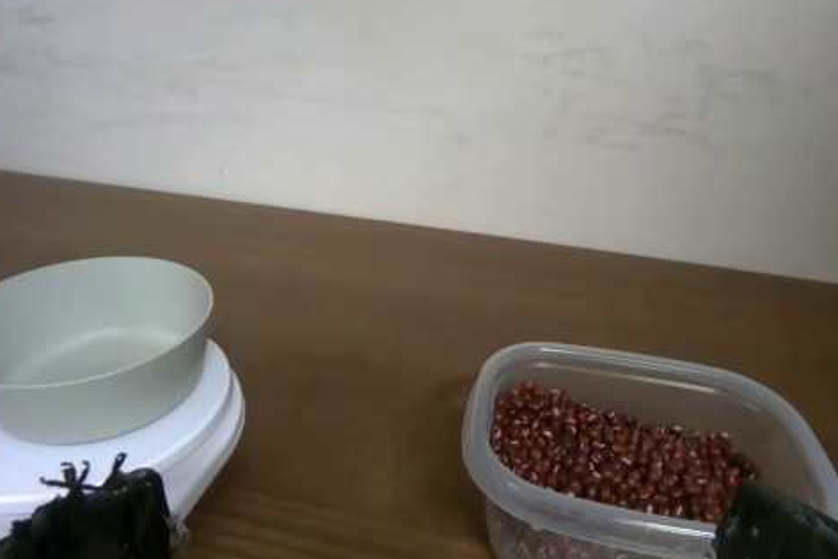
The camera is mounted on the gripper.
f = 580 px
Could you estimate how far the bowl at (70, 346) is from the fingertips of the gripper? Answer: Approx. 0.320 metres.
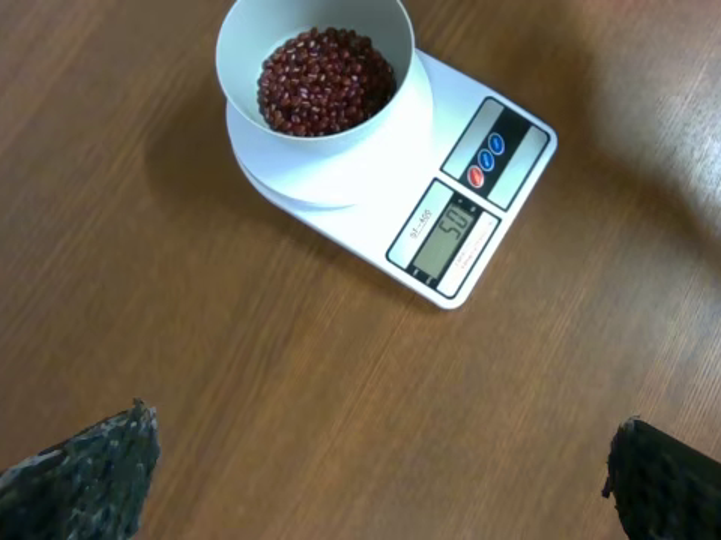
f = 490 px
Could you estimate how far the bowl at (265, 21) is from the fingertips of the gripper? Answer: Approx. 0.310 metres.
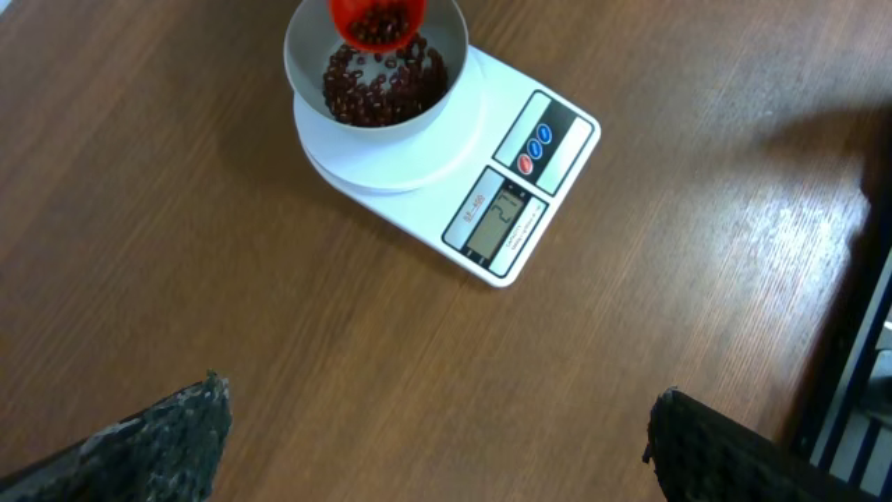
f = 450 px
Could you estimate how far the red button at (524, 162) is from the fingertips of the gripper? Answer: Approx. 0.275 metres.
